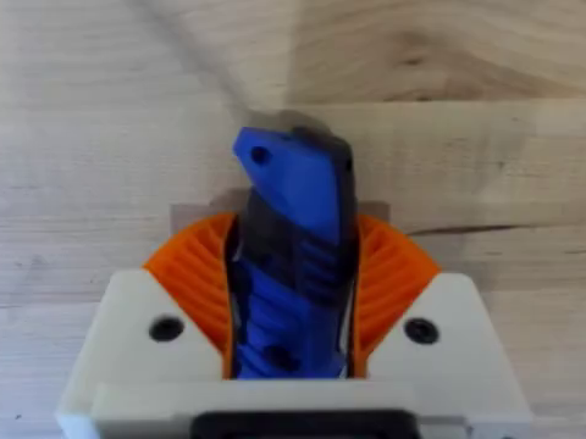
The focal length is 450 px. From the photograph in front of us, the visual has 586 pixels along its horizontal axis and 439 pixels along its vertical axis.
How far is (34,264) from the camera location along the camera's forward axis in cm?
20.6

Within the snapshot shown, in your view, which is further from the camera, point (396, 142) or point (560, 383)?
point (560, 383)

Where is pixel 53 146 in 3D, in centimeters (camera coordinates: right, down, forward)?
(-10.1, -3.1, 18.5)

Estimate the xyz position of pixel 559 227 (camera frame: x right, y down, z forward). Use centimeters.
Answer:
(12.3, 0.4, 21.0)

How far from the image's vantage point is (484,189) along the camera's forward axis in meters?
0.20

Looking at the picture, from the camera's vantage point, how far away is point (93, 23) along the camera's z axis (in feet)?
0.55

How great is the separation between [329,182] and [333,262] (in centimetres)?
3.2

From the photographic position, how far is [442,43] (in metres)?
0.17

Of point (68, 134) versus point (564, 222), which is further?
point (564, 222)

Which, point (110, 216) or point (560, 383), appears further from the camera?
point (560, 383)

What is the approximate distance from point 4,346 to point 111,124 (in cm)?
13.3

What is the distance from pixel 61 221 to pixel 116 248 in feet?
0.09

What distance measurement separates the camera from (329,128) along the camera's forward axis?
7.35 inches

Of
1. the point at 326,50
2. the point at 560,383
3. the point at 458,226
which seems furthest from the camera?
the point at 560,383

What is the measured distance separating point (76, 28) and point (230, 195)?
88 mm

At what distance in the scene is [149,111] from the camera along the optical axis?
7.10 inches

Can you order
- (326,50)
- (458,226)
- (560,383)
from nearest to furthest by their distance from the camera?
(326,50)
(458,226)
(560,383)

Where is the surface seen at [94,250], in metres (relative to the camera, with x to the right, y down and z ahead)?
(-0.092, 0.014, 0.204)

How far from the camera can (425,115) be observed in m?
0.19

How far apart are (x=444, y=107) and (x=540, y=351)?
0.474ft

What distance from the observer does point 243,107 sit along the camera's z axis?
182 mm

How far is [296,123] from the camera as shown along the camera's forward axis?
0.18 meters

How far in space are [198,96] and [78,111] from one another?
0.05 metres
